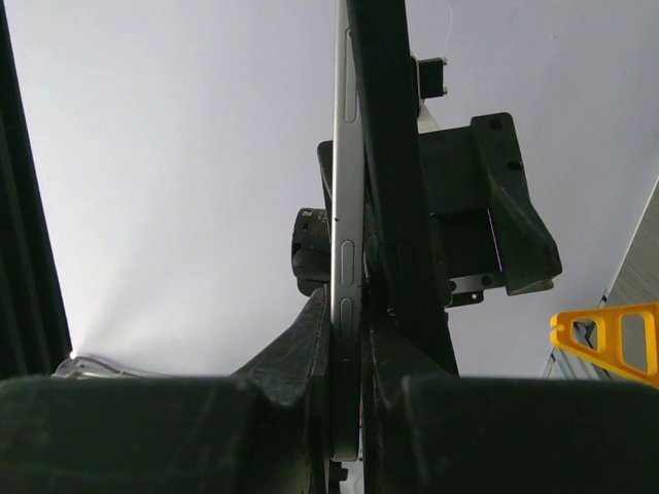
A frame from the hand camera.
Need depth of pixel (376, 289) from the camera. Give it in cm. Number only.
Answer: 11.7
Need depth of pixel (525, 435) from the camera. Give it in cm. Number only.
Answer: 3.1
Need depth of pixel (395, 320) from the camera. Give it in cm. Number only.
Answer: 10.9
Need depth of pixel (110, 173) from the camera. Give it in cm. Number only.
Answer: 74.3
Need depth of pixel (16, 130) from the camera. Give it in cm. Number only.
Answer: 219.4
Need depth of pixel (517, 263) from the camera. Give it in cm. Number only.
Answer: 18.8
